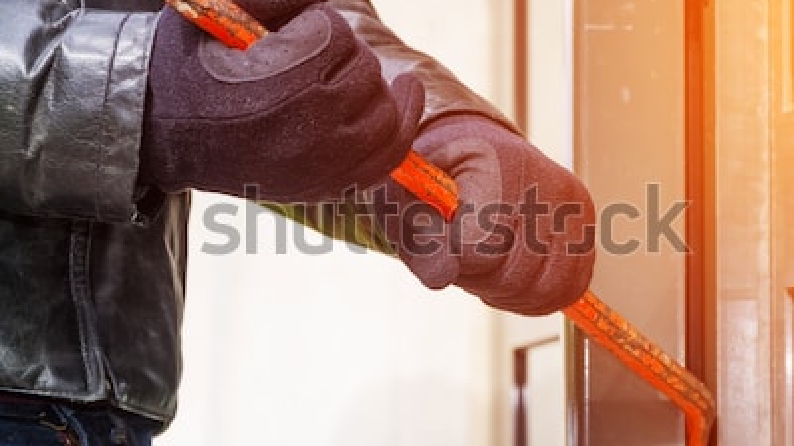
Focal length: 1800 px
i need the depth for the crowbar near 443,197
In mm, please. 998 mm.
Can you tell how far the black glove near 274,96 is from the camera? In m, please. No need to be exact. 0.86 m.
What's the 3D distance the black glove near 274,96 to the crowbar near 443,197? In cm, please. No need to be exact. 16 cm.
